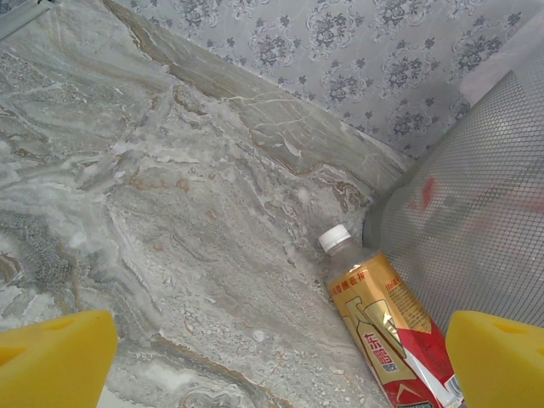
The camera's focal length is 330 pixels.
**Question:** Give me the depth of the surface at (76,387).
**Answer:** Looks like 7.8 centimetres.

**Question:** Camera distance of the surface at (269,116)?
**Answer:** Its depth is about 44.9 centimetres.

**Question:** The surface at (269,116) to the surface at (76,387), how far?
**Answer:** Around 40.6 centimetres.

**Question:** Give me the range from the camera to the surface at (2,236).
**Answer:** Roughly 26.1 centimetres.

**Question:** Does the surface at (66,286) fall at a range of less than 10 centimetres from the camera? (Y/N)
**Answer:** N

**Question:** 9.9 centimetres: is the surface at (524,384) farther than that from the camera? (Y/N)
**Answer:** N

